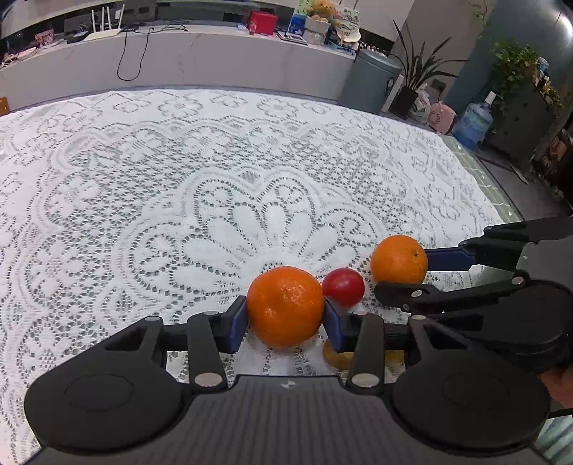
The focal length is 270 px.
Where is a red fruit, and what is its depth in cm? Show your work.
Pixel: (343, 284)
Opposite edges: (327, 274), (361, 298)
Apparent size = √((361 − 327)² + (298 − 274)²) = 42 px
Actual size ≈ 3.0 cm
Depth = focal length × actual size ÷ apparent size = 270 × 3.0 ÷ 42 = 19.3 cm
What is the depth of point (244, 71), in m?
1.19
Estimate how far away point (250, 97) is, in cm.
36.0
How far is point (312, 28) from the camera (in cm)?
117.0
